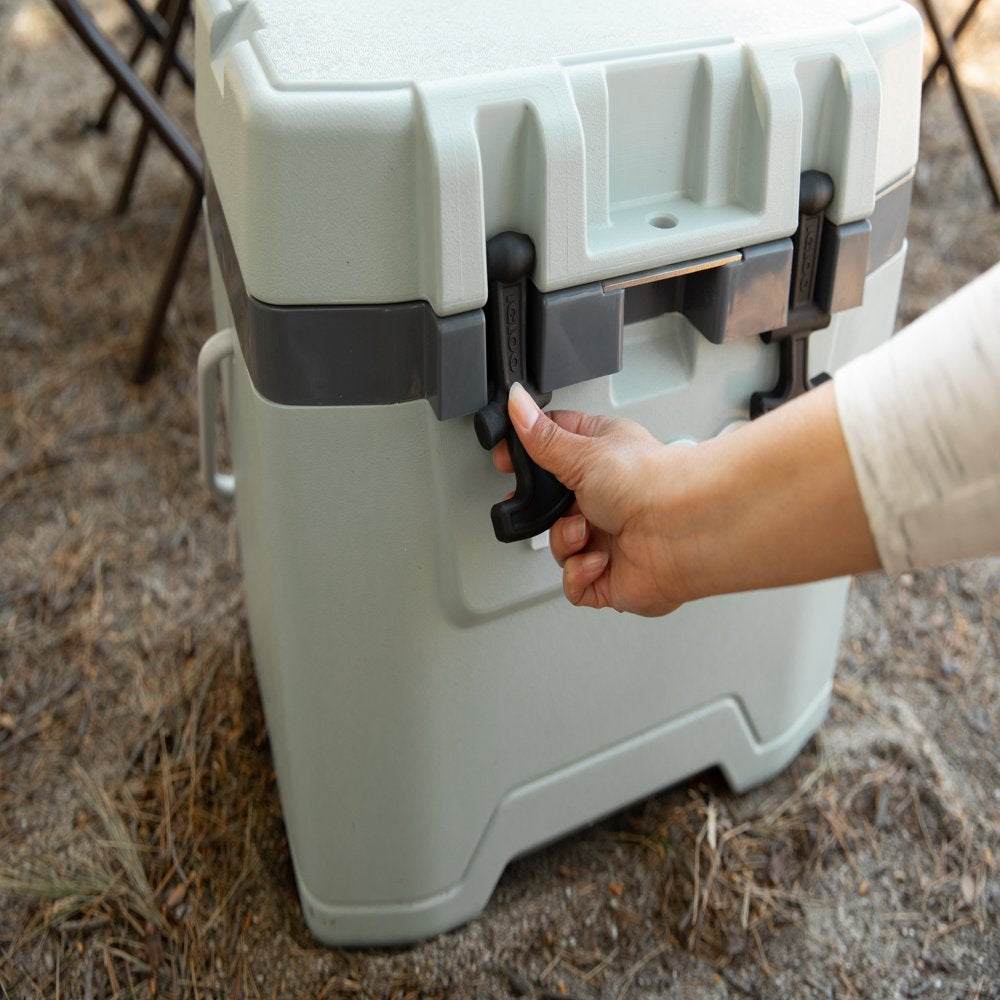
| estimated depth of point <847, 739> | 1.14 metres. |
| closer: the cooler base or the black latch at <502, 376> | The black latch. |
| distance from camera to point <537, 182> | 0.71 metres. |
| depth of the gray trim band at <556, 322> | 0.74 metres. |
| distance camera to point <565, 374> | 0.76 metres. |
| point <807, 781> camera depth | 1.11 metres. |
